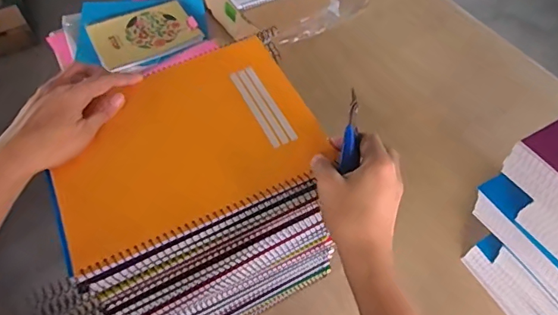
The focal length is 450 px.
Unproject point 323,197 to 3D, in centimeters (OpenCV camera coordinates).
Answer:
(3.5, 3.1, 35.4)

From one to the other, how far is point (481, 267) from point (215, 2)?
79.1cm

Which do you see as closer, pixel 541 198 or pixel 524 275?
pixel 541 198

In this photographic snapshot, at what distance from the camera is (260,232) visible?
17.16 inches

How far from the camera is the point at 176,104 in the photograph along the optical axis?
0.467 meters

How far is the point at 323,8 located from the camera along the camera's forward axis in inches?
39.63

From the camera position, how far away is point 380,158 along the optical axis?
14.51 inches

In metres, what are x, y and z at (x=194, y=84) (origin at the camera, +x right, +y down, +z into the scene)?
(-0.091, -0.078, 0.481)

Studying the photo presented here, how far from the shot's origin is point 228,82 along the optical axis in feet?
1.589

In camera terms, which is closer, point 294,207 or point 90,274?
point 90,274

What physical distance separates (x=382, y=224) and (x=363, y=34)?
2.451ft

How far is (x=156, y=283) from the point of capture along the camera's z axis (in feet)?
1.347

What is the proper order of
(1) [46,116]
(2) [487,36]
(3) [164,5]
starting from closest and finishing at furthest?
(1) [46,116], (2) [487,36], (3) [164,5]

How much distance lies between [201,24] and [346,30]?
1.076ft

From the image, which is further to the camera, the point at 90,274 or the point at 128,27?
the point at 128,27

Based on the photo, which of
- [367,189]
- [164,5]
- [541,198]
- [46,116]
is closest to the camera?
[367,189]

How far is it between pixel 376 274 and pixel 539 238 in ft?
0.932

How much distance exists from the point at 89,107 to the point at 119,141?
0.146 ft

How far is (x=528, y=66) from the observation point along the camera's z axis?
90.2cm

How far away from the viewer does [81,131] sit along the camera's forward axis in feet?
1.372

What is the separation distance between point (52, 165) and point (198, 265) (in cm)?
16.4

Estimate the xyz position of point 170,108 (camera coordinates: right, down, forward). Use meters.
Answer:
(-0.112, -0.050, 0.464)

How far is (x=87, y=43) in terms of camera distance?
3.256 ft
